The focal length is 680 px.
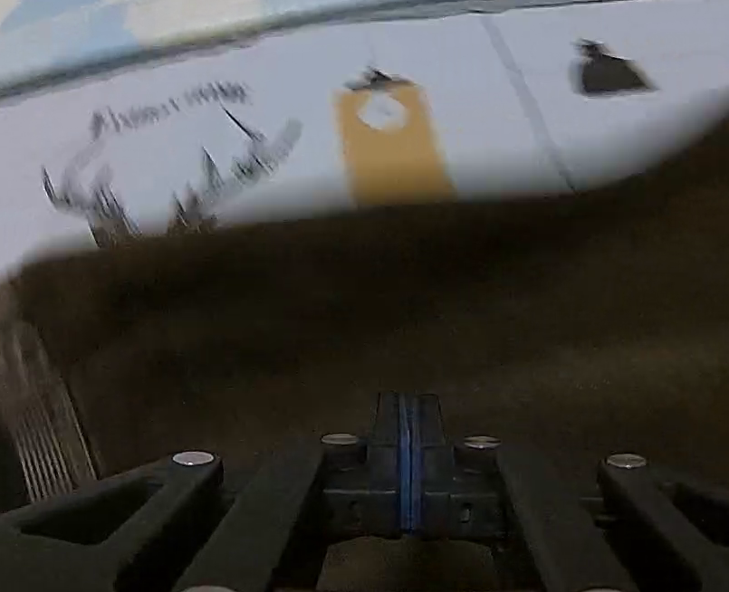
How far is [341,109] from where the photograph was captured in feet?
1.48

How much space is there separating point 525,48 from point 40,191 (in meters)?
0.37

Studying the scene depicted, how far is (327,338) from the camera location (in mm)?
332

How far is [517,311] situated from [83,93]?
387 mm

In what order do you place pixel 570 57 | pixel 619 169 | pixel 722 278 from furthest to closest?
1. pixel 570 57
2. pixel 619 169
3. pixel 722 278

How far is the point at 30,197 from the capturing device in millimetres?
437

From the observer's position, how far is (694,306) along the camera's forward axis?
0.31 m

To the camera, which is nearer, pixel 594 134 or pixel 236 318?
pixel 236 318

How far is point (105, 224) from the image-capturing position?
1.358 feet

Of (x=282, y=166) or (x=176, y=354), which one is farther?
(x=282, y=166)

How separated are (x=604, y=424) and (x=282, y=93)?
31.9 cm

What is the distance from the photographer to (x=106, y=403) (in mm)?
318

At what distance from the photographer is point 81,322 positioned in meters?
0.34

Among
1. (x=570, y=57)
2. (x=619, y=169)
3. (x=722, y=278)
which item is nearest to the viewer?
(x=722, y=278)

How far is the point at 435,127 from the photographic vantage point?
432mm

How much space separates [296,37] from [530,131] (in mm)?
204

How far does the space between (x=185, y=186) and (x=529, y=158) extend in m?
0.22

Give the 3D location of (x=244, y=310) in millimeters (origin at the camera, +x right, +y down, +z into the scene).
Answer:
(-60, 7, 339)

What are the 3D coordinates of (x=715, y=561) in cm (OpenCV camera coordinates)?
(3.9, 3.1, 6.6)

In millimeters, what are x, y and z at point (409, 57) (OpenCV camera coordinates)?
(32, -175, 477)

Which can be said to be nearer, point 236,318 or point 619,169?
point 236,318

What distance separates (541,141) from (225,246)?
0.21m

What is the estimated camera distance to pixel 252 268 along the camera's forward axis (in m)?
0.35
